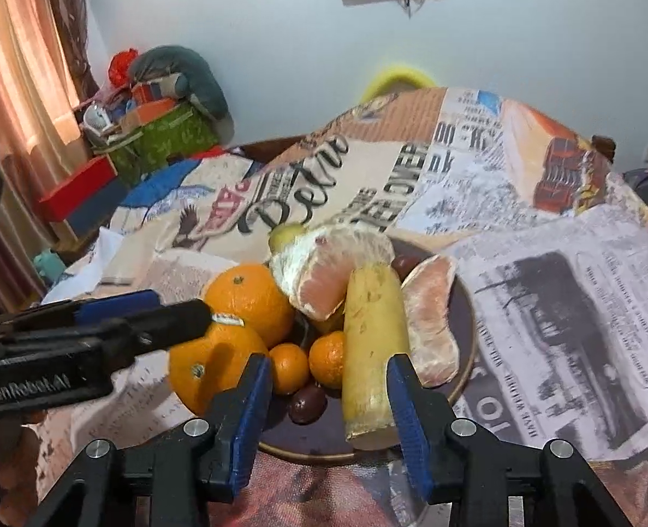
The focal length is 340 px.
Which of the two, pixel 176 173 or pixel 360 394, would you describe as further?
pixel 176 173

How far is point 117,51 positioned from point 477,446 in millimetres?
2330

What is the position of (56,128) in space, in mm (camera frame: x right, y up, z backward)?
(-1358, 711, -1217)

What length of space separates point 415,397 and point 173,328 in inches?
3.97

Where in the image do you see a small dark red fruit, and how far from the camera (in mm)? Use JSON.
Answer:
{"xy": [306, 405], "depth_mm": 191}

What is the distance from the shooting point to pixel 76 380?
82mm

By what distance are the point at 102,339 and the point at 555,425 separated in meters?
0.228

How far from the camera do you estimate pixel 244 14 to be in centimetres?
121.9

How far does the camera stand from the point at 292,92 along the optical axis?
4.731 ft

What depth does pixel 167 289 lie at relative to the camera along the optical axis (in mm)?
310

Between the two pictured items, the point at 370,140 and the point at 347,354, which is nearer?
the point at 347,354

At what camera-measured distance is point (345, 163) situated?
0.502m

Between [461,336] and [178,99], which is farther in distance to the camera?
[178,99]

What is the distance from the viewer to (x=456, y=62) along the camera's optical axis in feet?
3.692

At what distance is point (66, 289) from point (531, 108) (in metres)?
1.096

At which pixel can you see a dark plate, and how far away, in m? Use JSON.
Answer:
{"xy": [303, 439], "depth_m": 0.175}

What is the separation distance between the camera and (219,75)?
4.811 ft

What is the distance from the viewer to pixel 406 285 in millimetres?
232

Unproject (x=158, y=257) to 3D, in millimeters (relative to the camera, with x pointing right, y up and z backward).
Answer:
(-206, 9, -385)
